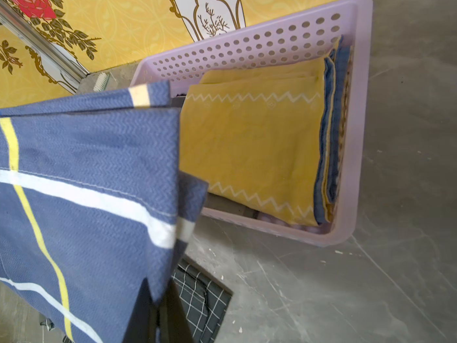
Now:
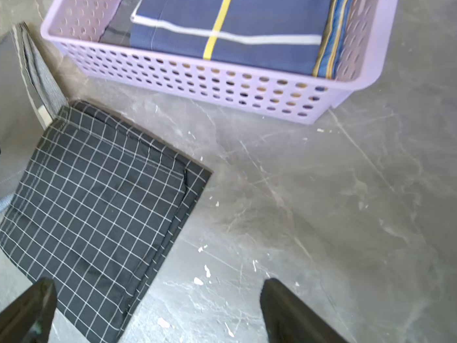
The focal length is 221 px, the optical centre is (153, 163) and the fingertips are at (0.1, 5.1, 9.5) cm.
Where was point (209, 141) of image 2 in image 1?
[228, 259]
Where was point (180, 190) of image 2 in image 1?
[203, 312]
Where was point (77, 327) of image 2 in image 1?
out of view
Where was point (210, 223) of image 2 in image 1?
out of view
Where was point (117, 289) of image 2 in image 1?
out of view
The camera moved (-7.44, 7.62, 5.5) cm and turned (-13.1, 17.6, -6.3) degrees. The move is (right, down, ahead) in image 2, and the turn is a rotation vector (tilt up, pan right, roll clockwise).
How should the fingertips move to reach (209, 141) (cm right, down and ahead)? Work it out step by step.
Same point in image 1: (228, 259)
Lens distortion: small, but non-square pixels can throw off triangulation
Depth ≈ 26.5 cm
Right of the camera = (x - centre x) * depth / focal length = (209 - 153) * 26.5 / 221 = 6.7 cm
Down from the camera = (y - centre y) * depth / focal length = (141 - 163) * 26.5 / 221 = -2.6 cm
From the fingertips = (right, down, depth) - fingertips = (6.7, -2.6, 26.5) - (0.1, 5.1, 9.5) = (6.6, -7.7, 17.0) cm
Would closing now pinch that exact spot? no
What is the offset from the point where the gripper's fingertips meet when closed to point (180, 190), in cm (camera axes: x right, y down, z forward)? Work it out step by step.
Same point in image 1: (203, 312)
Lens distortion: small
With the camera's turn undone = (203, 312) rotated by (13.1, -17.6, 6.3) degrees = (120, 247)
Shift in x = 120 - 180 = -60 px
Pixels from centre = 120 - 153 = -33 px
Depth = (focal length * move right - pixels from centre * move ahead) / shift = (221 * (-7.44) - (-33) * 5.5) / (-60) = (-1644.24 - (-181.5)) / (-60) = -1462.74 / (-60) = 24.4 cm
Right of the camera ≈ 3.0 cm
Down from the camera ≈ 2.7 cm
From the fingertips = (right, down, depth) - fingertips = (3.0, 2.7, 24.4) - (0.1, 5.1, 9.5) = (2.9, -2.4, 14.9) cm
Would closing now pinch that exact spot? no
